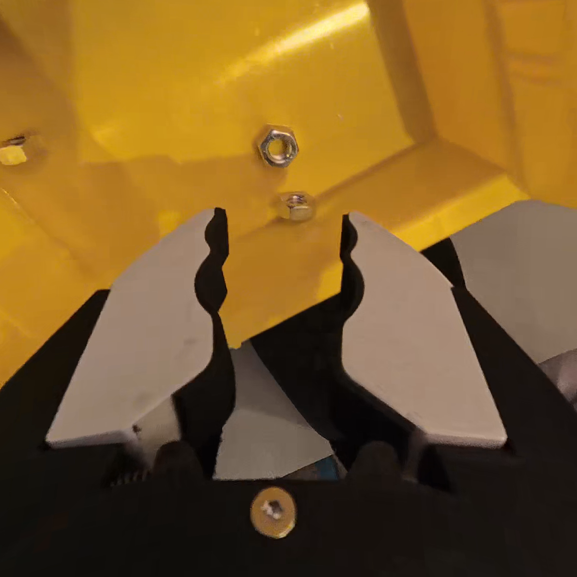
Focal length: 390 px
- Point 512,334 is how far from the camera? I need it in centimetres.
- 28.8 cm
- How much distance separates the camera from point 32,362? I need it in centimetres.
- 7.7 cm
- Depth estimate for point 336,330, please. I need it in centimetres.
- 22.6 cm
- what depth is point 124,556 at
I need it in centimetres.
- 5.0 cm
